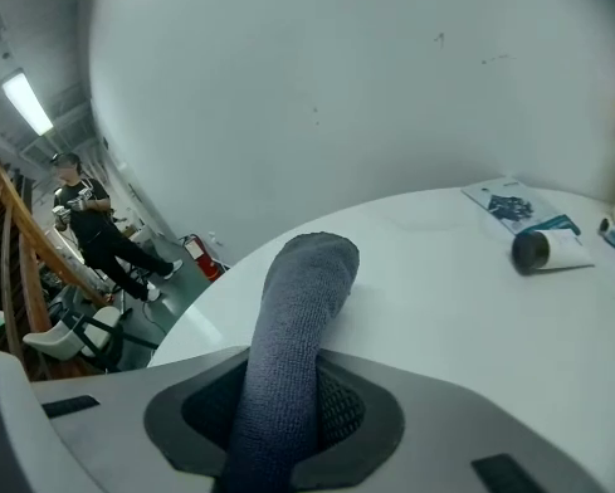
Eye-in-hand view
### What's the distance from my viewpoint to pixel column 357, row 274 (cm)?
19.1 centimetres

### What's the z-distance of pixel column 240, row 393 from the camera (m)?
0.073 metres

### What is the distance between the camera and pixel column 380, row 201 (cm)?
28.5 centimetres

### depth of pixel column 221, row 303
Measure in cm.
21.1 centimetres

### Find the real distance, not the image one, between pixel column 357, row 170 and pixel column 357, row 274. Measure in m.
0.271 metres

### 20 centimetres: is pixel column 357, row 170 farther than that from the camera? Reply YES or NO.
YES

